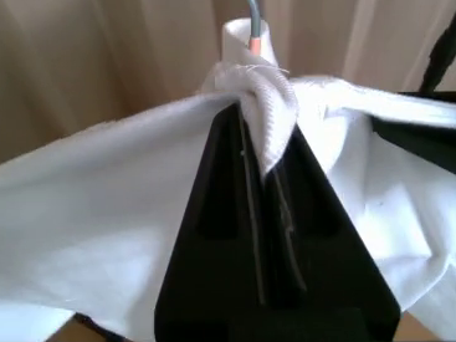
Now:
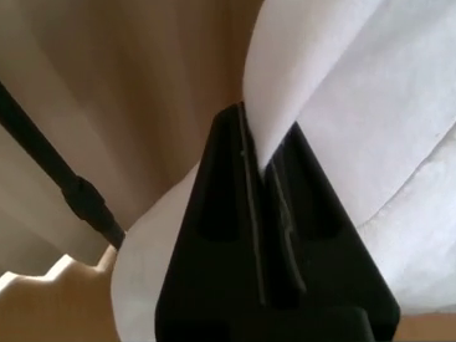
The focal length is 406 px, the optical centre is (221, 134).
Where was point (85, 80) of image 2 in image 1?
out of view
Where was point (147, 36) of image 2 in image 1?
[27, 65]
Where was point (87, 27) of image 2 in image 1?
out of view
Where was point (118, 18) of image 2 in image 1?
out of view
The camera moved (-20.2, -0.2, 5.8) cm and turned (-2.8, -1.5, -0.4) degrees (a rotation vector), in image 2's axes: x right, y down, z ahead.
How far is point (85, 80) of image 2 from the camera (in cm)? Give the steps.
Match in image 1: out of view, so can't triangulate
Depth ≈ 67.5 cm
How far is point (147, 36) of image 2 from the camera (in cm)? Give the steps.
Match in image 1: (27, 65)
Lens distortion: small
With the camera's turn undone = (27, 65) rotated by (2.8, 1.5, 0.4) degrees = (39, 44)
Parallax in x = 39 − 147 = -108 px
Pixels from centre = 39 − 221 = -182 px
Depth = (focal length × move right − pixels from centre × move ahead) ÷ parallax = (406 × (-20.2) − (-182) × 5.8) ÷ (-108) = (-8201.2 − (-1055.6)) ÷ (-108) = -7145.6 ÷ (-108) = 66.2 cm
